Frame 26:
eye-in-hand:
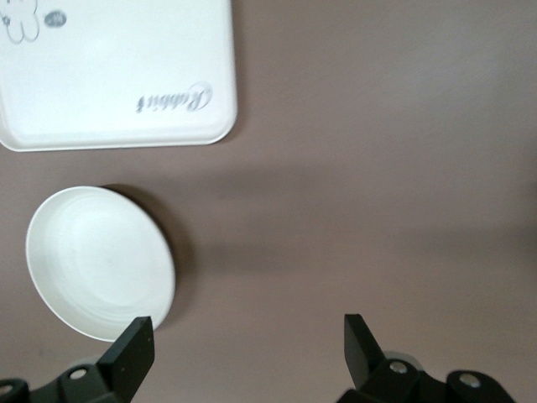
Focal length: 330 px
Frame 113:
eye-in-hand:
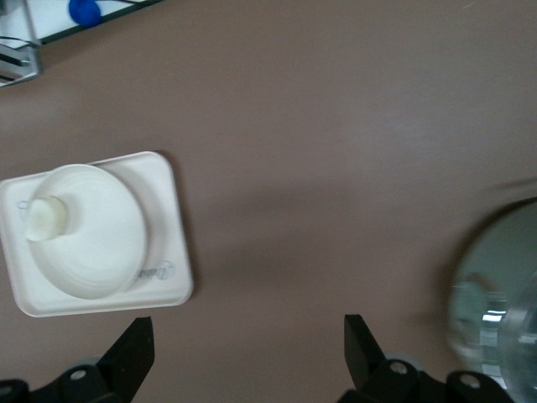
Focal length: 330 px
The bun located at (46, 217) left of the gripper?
yes
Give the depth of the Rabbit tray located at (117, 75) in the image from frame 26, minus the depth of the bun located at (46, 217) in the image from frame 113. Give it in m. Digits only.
-0.110
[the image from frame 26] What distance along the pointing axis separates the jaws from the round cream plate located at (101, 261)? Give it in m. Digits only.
0.233
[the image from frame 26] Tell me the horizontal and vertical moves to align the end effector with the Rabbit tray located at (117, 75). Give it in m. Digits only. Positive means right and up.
-0.150, 0.173
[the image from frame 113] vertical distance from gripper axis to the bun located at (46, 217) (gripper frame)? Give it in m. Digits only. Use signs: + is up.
0.006
